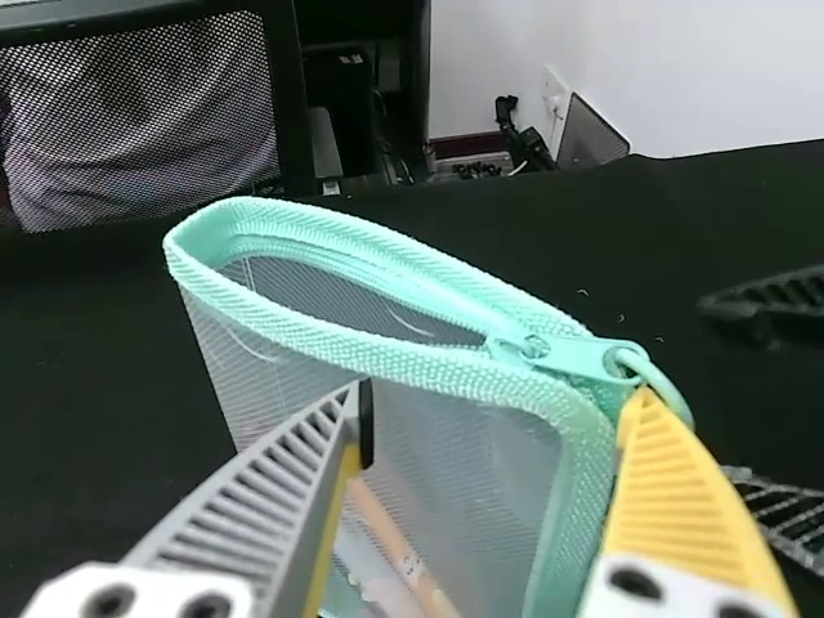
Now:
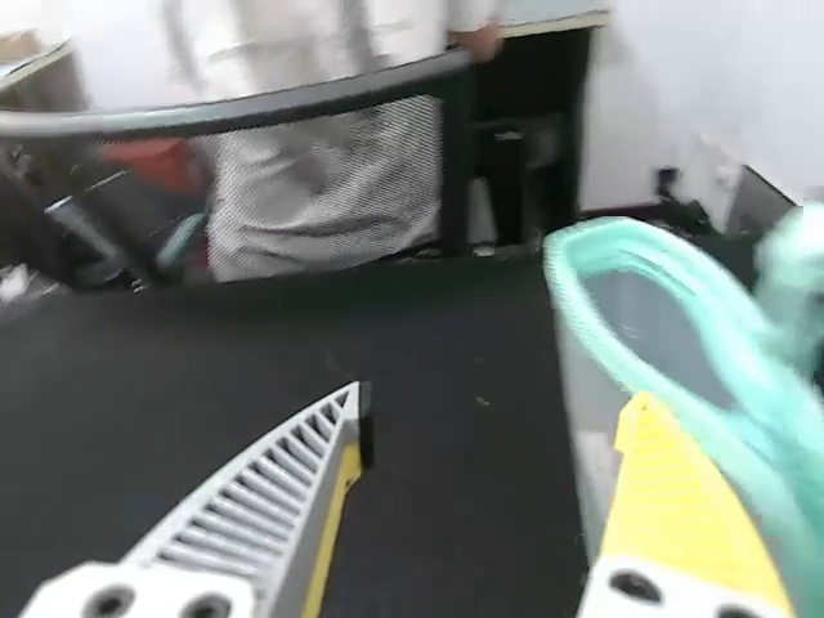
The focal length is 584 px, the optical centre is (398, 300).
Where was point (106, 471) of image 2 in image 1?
out of view
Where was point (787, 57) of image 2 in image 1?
out of view
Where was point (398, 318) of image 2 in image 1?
hidden
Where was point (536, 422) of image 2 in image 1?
hidden
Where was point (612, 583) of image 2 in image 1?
on the gripper
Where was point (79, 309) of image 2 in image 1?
out of view
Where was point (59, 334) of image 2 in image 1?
out of view
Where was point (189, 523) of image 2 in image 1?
on the gripper
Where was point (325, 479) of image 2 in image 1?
on the gripper
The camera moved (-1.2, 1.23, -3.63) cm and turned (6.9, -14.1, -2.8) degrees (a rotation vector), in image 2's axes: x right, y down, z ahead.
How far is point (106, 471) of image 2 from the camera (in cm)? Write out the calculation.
In image 1: out of view, so can't triangulate
Depth by eye: about 41.2 cm
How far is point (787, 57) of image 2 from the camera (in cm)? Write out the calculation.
In image 1: out of view, so can't triangulate
Depth by eye: about 121.8 cm
